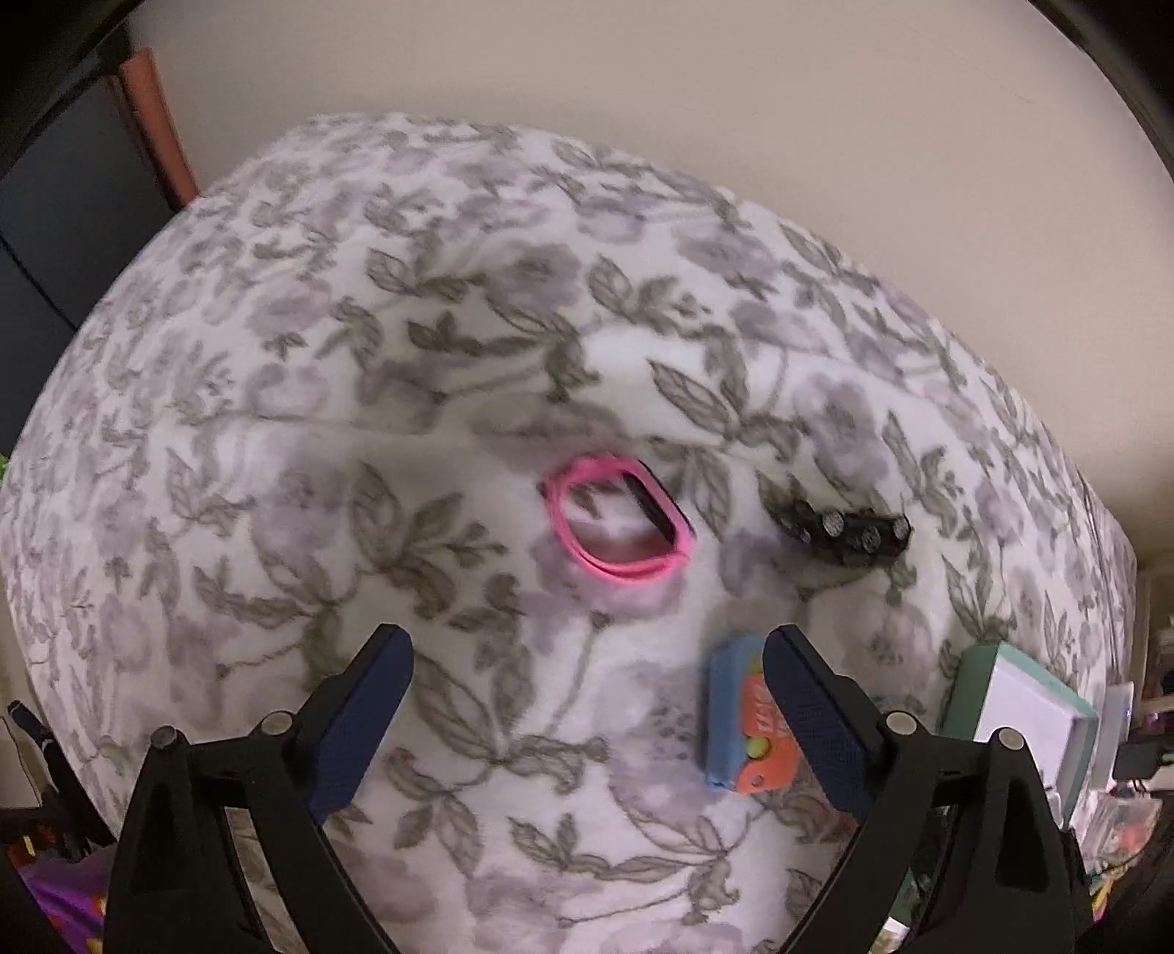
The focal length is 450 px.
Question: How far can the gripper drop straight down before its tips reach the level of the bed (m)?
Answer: 0.061 metres.

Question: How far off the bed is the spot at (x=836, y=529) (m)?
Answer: 0.030 metres.

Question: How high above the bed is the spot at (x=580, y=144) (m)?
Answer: 0.000 metres.

